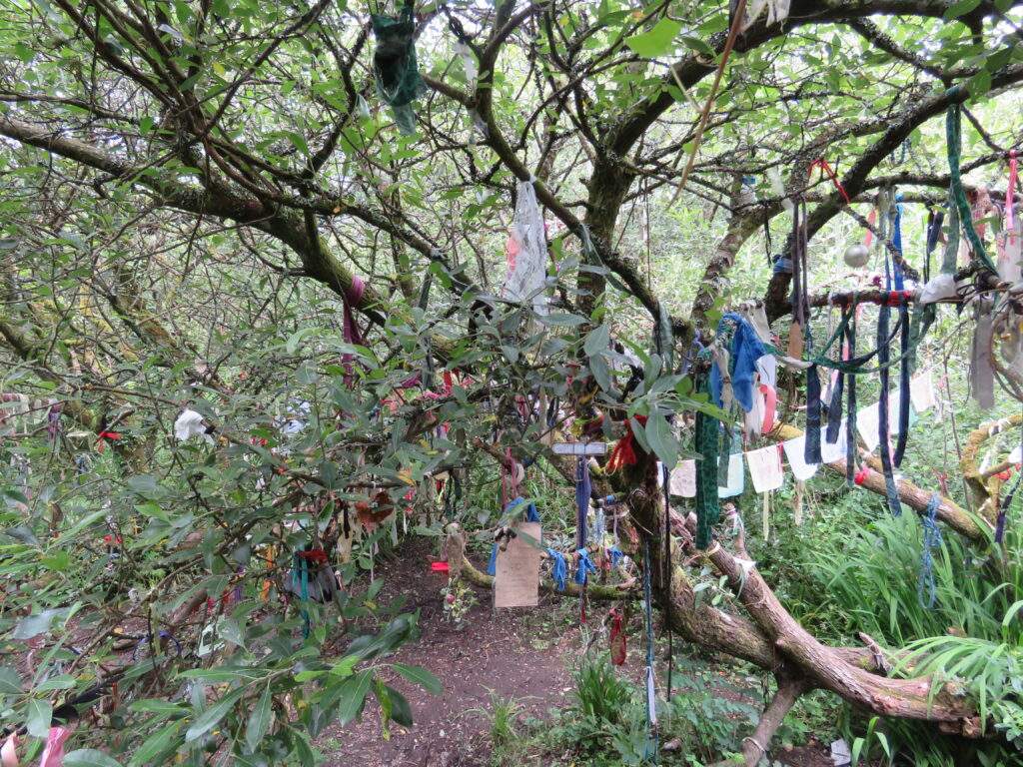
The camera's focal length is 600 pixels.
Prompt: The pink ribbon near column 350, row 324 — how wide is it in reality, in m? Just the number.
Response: 0.06

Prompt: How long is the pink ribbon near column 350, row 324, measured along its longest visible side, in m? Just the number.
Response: 0.39

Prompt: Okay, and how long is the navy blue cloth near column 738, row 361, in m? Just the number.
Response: 0.26

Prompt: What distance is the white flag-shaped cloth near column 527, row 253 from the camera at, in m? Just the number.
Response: 1.67

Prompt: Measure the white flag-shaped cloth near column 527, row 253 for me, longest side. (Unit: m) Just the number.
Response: 0.37

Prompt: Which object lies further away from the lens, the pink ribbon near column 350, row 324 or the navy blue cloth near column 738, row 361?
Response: pink ribbon

